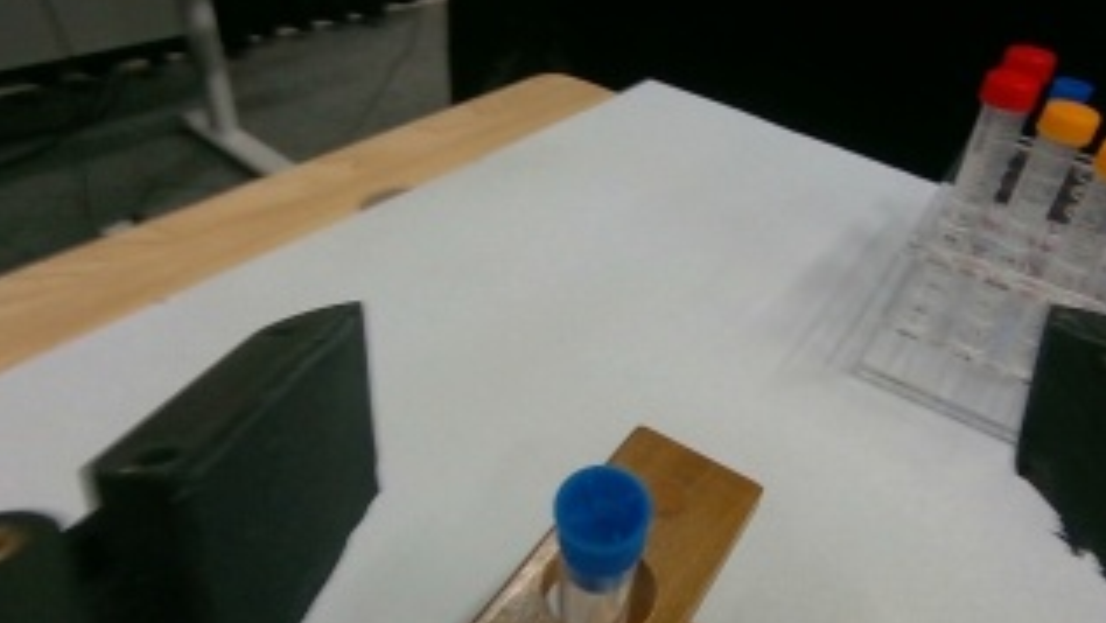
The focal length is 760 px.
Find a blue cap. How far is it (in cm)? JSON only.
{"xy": [603, 502], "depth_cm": 12.8}
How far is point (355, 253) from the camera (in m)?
0.383
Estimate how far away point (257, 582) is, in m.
0.073
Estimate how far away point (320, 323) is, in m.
0.092
